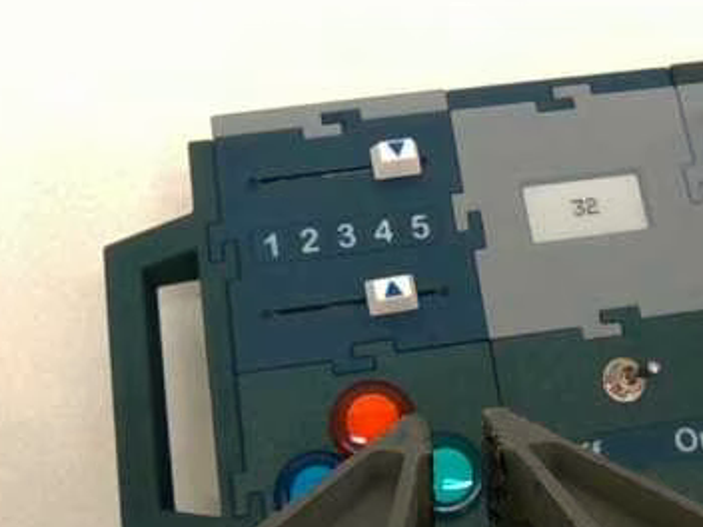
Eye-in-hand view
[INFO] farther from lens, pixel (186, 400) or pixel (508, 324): pixel (186, 400)
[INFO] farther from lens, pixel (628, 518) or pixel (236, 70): pixel (236, 70)
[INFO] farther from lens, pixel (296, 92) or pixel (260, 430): pixel (296, 92)
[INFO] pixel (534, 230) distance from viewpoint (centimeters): 35.1
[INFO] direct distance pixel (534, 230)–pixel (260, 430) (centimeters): 13.5
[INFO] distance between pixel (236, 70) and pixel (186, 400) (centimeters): 17.5
